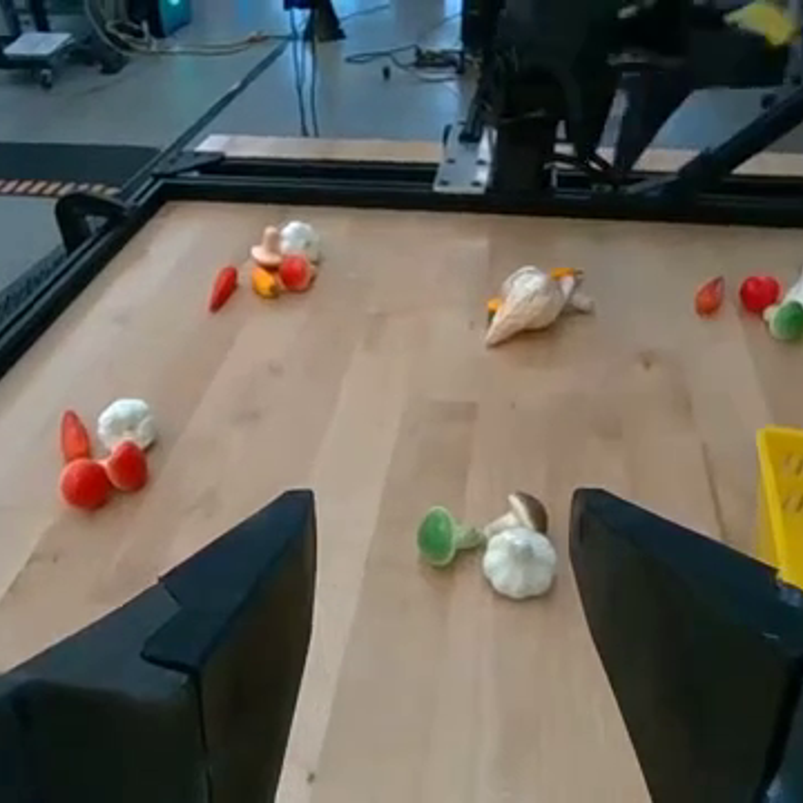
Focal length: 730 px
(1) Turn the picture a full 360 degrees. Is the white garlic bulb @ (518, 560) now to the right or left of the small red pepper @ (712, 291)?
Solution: left
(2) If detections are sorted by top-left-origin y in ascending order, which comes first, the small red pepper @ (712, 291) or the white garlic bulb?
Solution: the small red pepper
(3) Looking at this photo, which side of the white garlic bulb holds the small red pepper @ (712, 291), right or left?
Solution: right
